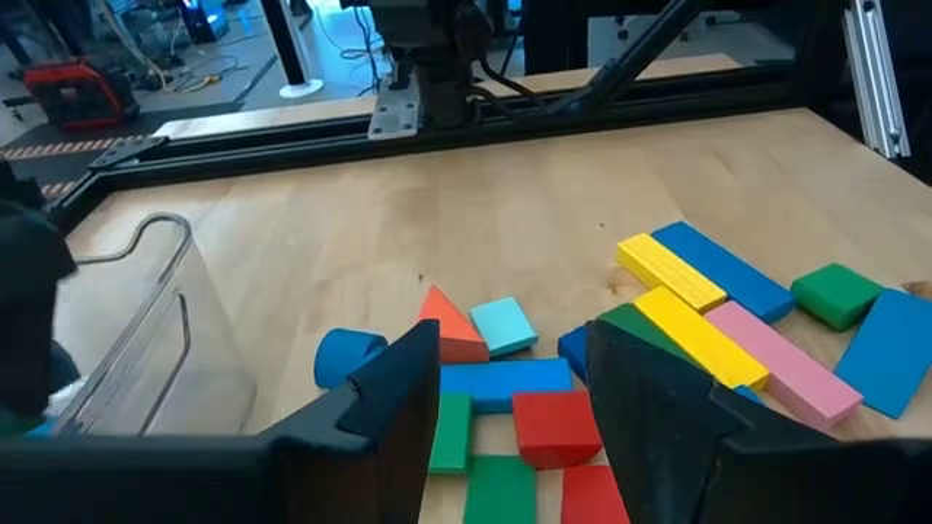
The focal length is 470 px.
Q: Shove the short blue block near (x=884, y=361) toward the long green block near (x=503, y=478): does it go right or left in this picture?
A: Left
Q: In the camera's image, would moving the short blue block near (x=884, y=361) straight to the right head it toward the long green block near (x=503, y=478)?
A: No
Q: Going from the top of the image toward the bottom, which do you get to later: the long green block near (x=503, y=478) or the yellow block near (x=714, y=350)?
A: The long green block
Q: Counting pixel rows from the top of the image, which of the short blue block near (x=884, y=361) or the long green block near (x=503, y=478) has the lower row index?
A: The short blue block
